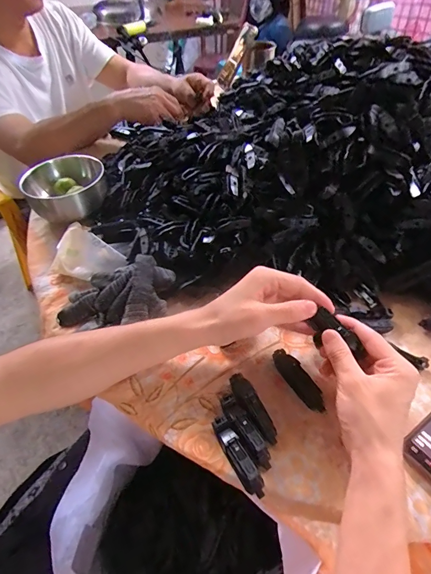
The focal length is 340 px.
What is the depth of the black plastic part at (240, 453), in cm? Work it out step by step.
Opposite edges: (217, 418), (262, 497)
Real span: about 8.5 cm
Span in the image = sqrt((262 - 217)^2 + (497 - 418)^2) = 91 px
Distance from the camera = focal length * real span / span in the image = 340 * 8.5 / 91 = 31.8 cm
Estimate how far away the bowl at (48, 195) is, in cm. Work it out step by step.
Opposite edges: (19, 188), (107, 188)
Real span: about 13.8 cm
Span in the image = 107 - 19 = 88 px
Distance from the camera = focal length * real span / span in the image = 340 * 13.8 / 88 = 53.3 cm
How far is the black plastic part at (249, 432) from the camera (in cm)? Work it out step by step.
Opposite edges: (223, 396), (270, 467)
Real span: about 8.3 cm
Span in the image = sqrt((270 - 223)^2 + (467 - 396)^2) = 85 px
Distance from the camera = focal length * real span / span in the image = 340 * 8.3 / 85 = 33.2 cm
